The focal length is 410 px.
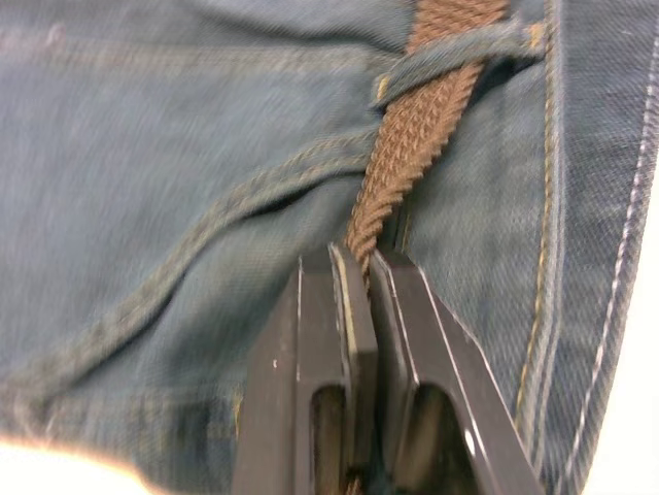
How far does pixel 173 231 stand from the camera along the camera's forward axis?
0.100 metres

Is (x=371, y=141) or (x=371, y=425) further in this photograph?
(x=371, y=141)

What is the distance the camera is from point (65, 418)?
8.7cm

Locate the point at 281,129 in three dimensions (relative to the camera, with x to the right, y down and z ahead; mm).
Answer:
(-14, -32, 113)

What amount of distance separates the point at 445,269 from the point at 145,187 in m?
0.079

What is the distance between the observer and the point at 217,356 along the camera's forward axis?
8.7 centimetres

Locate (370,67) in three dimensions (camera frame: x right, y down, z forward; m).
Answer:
(0.011, -0.050, 0.114)

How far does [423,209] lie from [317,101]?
0.140 feet

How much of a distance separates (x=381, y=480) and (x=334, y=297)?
3.0 cm

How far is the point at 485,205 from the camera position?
3.77 inches

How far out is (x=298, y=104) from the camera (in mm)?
113

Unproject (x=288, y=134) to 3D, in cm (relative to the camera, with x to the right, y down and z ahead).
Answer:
(-1.2, -3.1, 11.3)

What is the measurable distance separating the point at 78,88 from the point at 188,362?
0.101 m

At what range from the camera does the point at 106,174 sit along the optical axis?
0.359 feet

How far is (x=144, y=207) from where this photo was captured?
4.04 inches

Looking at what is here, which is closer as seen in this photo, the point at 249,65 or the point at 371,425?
the point at 371,425

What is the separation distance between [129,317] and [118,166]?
1.75 inches

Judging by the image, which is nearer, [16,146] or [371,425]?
[371,425]

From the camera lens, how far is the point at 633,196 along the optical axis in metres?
0.085

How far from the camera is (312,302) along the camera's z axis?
6.6 cm
